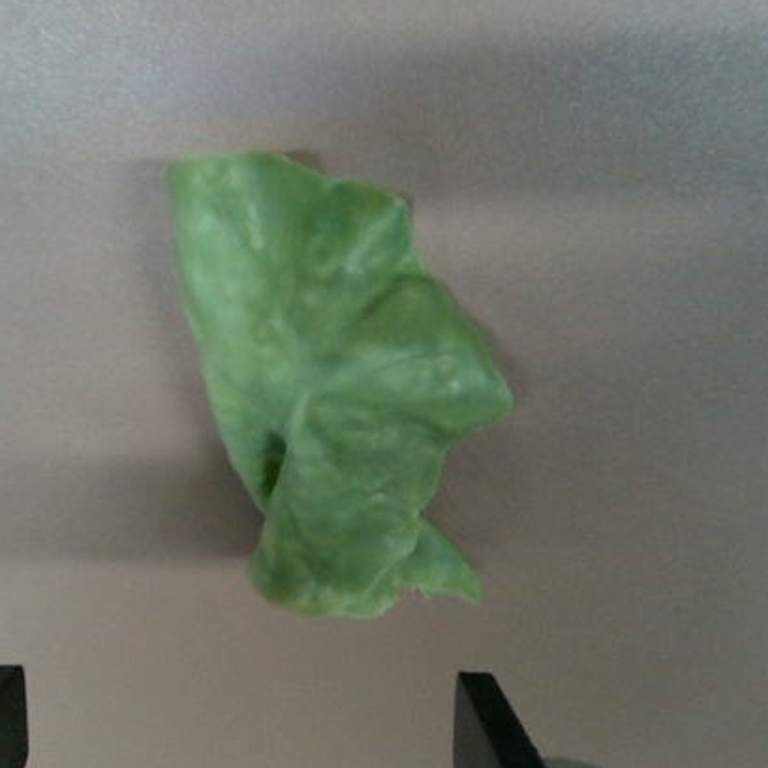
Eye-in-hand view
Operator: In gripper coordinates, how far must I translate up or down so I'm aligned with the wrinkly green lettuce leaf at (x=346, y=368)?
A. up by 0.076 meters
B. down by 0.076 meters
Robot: A
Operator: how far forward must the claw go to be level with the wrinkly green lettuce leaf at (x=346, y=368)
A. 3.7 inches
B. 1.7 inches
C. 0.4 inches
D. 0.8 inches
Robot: D
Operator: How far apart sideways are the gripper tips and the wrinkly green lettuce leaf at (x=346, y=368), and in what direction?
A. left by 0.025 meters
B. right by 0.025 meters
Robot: B
